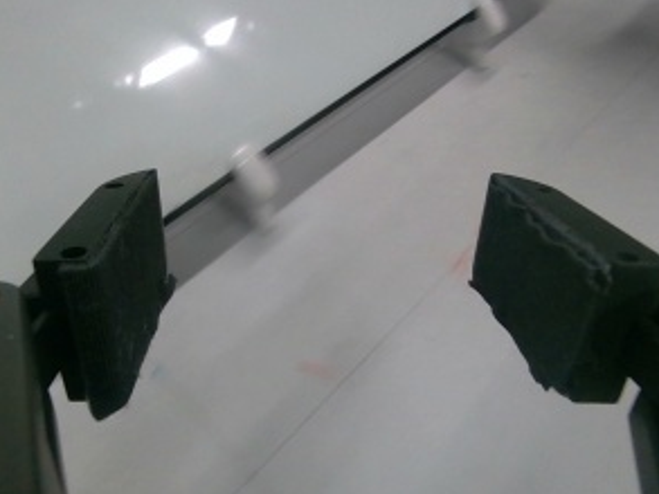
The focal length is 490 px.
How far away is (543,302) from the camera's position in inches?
3.69

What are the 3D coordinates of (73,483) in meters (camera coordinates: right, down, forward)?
(-0.082, 0.076, 0.148)

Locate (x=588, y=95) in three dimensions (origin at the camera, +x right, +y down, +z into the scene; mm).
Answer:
(147, -87, 290)

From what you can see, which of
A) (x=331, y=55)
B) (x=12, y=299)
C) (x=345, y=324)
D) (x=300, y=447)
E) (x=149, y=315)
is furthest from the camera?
(x=331, y=55)

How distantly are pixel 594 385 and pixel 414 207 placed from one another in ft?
0.483

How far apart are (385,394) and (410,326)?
0.030 metres

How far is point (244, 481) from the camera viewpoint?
0.510 feet

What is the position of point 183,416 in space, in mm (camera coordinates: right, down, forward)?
(-51, 59, 164)

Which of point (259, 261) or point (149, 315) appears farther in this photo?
point (259, 261)

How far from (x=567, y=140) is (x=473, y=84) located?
6.0 centimetres

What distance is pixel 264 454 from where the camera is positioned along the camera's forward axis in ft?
0.528

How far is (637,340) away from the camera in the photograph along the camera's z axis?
8.2 centimetres

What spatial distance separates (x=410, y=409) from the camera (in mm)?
176

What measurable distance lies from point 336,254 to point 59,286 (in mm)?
143

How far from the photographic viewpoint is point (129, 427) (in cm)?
16.0

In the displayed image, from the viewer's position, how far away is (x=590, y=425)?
180 millimetres

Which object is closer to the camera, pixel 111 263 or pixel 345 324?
pixel 111 263

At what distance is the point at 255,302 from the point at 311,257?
1.25 inches

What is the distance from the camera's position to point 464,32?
0.930ft

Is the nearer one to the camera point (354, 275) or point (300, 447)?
point (300, 447)

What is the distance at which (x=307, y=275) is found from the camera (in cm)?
20.2

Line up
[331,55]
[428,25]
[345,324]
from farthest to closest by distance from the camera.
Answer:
[428,25]
[331,55]
[345,324]

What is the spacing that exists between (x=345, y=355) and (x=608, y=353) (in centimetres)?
11.0
